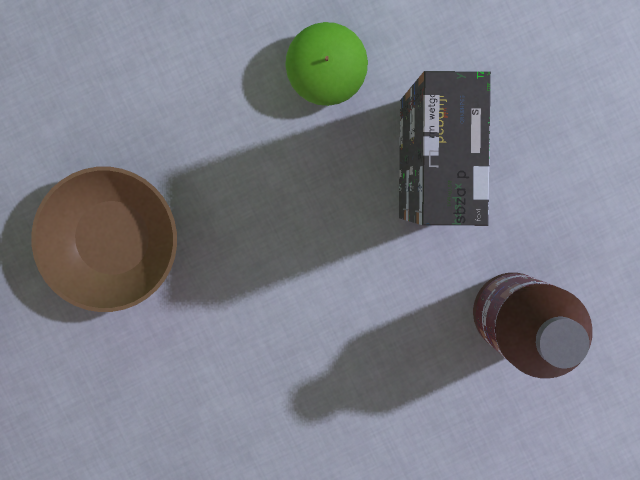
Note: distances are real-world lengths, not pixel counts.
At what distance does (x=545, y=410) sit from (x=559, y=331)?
20.3 cm

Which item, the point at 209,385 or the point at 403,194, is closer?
the point at 403,194

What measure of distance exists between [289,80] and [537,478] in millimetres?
359

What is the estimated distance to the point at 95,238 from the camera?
33.30 inches

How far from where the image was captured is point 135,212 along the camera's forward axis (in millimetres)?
845

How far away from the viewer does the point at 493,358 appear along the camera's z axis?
85.3 cm

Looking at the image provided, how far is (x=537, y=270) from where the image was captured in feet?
2.790

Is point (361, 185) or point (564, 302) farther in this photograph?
point (361, 185)

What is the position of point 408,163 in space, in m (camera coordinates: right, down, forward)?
(0.060, -0.052, 0.758)

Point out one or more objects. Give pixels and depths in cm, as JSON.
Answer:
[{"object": "box", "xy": [445, 149], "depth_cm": 64.9}]

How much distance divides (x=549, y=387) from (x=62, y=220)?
15.47 inches

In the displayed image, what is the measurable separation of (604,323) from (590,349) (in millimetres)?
23

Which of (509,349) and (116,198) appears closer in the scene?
(509,349)

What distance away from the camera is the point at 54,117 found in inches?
33.32

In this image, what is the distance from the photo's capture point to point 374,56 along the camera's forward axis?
84.4 cm

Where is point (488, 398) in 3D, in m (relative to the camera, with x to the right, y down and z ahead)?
(0.130, 0.122, 0.854)

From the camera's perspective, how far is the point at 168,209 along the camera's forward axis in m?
0.815

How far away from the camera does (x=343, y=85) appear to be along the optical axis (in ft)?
2.613
